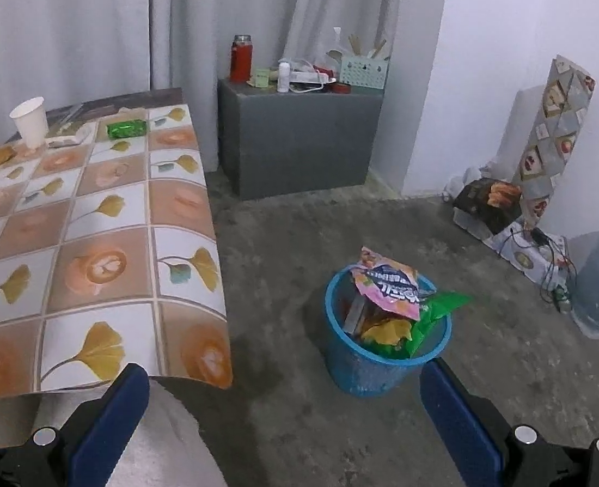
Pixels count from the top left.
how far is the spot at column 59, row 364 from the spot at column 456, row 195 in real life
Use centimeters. About 152.5 centimeters apart.
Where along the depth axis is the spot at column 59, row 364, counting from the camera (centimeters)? That's 18.0 centimeters.
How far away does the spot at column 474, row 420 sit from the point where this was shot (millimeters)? That's 71 millimeters.
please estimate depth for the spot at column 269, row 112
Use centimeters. About 105.0 centimeters from the camera.
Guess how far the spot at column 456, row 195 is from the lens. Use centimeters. Around 139.2 centimeters.
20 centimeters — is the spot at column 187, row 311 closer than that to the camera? no
